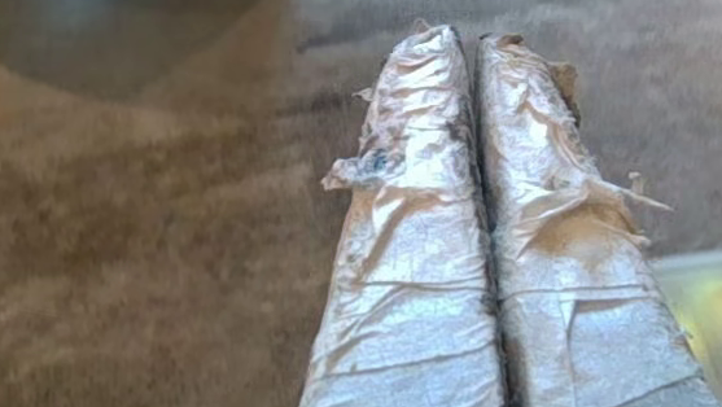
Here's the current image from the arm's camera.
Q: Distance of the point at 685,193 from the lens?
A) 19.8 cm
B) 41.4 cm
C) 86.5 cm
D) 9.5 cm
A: C) 86.5 cm
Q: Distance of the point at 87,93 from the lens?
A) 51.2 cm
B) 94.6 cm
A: B) 94.6 cm
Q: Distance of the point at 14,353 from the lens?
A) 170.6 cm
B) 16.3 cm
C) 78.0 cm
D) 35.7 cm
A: C) 78.0 cm
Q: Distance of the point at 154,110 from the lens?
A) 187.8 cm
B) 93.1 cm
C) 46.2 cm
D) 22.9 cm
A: B) 93.1 cm
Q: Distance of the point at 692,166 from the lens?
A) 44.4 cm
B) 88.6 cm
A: B) 88.6 cm
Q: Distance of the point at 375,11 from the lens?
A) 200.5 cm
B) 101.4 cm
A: B) 101.4 cm
